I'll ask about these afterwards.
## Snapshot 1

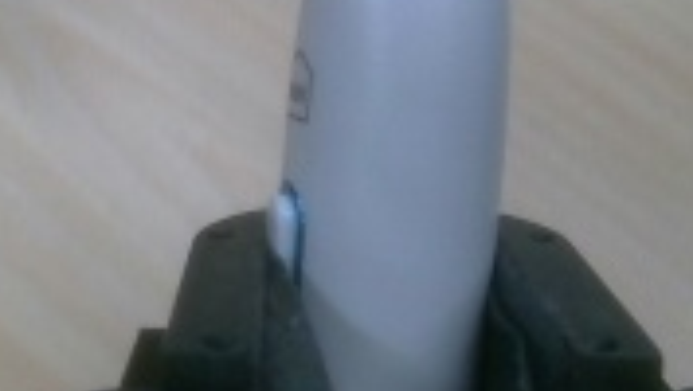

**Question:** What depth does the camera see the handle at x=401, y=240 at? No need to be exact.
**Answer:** 0.08 m

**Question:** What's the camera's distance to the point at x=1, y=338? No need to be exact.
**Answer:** 0.20 m

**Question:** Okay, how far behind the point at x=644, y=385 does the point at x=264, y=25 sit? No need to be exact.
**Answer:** 0.16 m

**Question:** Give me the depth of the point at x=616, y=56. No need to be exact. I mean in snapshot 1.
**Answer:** 0.24 m

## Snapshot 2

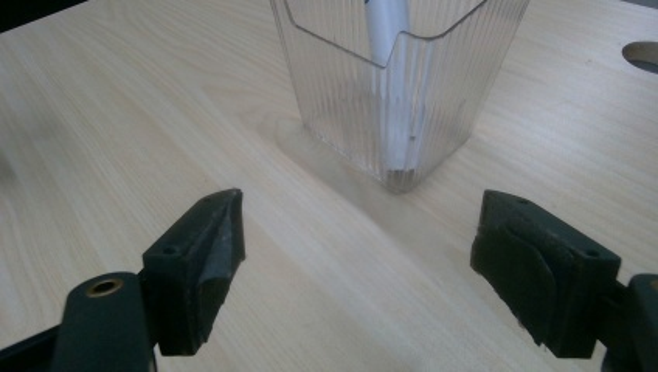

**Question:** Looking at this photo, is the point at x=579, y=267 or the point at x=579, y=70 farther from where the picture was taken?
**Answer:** The point at x=579, y=70

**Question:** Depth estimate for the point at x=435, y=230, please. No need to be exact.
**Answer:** 0.19 m

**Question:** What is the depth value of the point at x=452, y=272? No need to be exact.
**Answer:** 0.18 m

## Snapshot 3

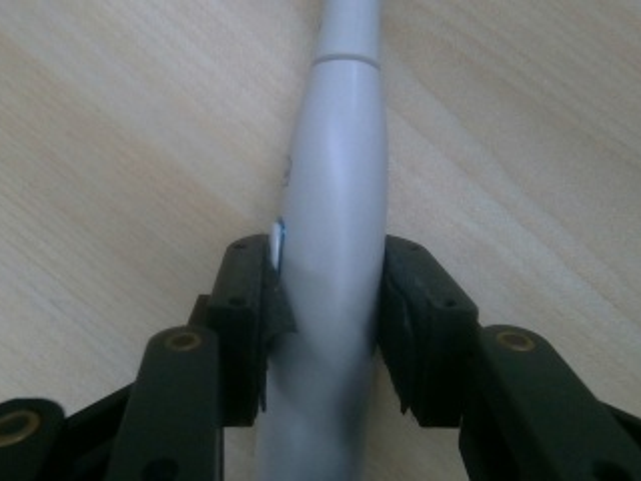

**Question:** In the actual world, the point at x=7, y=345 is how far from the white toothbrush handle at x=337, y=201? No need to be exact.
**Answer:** 0.10 m

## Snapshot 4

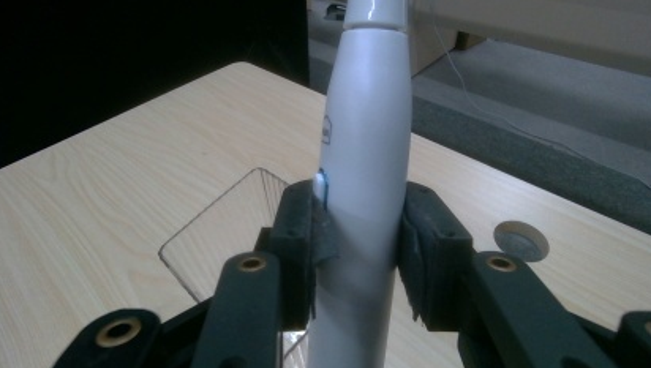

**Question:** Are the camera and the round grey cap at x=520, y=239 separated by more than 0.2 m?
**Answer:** Yes

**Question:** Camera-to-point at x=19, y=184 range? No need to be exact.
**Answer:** 0.42 m

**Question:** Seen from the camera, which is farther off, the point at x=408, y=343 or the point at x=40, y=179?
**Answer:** The point at x=40, y=179

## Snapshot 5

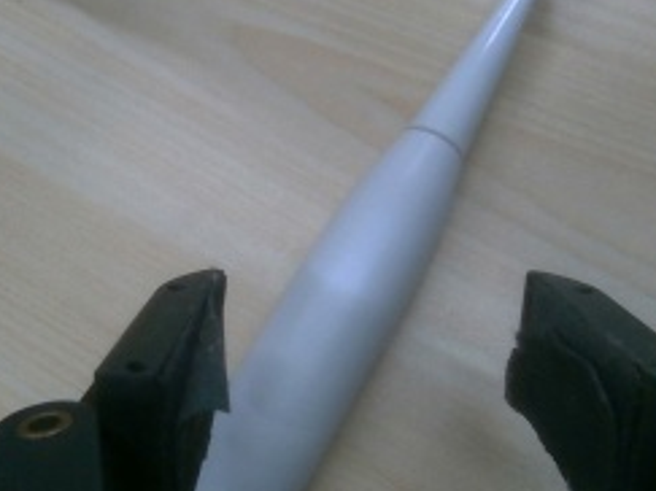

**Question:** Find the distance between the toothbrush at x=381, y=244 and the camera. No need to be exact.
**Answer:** 0.14 m

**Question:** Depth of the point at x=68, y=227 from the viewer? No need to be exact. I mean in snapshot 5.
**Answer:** 0.16 m

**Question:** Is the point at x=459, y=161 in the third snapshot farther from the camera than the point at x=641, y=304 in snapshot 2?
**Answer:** Yes

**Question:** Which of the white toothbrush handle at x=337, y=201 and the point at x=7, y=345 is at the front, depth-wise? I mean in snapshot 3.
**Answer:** The white toothbrush handle at x=337, y=201

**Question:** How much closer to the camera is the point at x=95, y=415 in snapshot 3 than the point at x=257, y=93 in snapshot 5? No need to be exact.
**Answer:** 0.10 m

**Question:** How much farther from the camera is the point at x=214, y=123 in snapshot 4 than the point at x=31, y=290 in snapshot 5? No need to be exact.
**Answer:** 0.34 m

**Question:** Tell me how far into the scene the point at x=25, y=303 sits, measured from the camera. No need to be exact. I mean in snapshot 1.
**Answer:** 0.20 m

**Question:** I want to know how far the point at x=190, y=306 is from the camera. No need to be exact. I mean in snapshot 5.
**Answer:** 0.08 m

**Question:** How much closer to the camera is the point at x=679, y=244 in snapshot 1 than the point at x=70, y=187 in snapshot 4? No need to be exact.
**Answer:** 0.19 m

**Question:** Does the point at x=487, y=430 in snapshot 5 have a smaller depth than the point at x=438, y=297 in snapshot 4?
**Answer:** No

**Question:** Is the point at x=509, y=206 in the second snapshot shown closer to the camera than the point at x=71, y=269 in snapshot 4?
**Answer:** Yes

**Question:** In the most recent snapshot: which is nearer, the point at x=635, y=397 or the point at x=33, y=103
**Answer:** The point at x=635, y=397

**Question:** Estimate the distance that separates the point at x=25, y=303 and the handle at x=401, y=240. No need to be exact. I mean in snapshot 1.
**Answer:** 0.14 m

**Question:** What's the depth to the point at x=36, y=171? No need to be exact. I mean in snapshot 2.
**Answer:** 0.25 m

